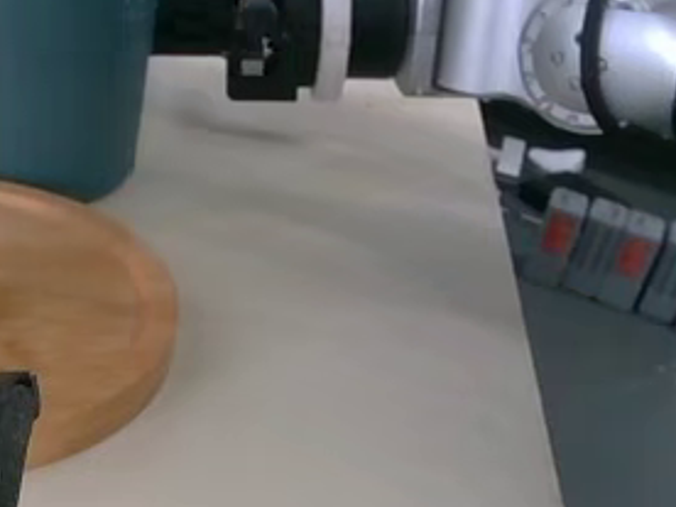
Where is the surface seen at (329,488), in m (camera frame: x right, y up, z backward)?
(-0.002, -0.062, -0.251)

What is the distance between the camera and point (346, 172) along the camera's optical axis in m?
0.439

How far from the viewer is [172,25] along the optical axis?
38.6cm

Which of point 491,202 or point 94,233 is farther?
point 491,202

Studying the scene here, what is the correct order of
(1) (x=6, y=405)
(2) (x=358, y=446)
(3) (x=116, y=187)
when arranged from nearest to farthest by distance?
(1) (x=6, y=405) → (2) (x=358, y=446) → (3) (x=116, y=187)

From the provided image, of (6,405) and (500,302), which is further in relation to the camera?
(500,302)

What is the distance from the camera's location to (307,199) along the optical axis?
0.404 metres

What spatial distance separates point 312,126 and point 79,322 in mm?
232

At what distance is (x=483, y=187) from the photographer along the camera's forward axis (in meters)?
0.462

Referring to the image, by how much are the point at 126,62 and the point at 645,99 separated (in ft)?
0.615

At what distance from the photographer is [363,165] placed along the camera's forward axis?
0.450 m

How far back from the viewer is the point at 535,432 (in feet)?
0.968

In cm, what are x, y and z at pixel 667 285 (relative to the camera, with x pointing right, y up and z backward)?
(59.6, -6.0, -178.6)

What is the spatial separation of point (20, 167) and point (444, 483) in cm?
17.7

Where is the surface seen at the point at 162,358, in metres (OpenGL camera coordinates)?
(-0.048, -0.029, -0.261)

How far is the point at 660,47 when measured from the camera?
1.176 feet

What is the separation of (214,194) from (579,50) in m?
0.149

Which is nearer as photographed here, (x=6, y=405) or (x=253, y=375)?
(x=6, y=405)

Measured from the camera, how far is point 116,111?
0.341 metres

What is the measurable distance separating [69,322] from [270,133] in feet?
0.689

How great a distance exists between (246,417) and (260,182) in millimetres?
158

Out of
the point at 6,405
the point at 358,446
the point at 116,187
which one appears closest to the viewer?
the point at 6,405

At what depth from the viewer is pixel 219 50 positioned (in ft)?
1.303
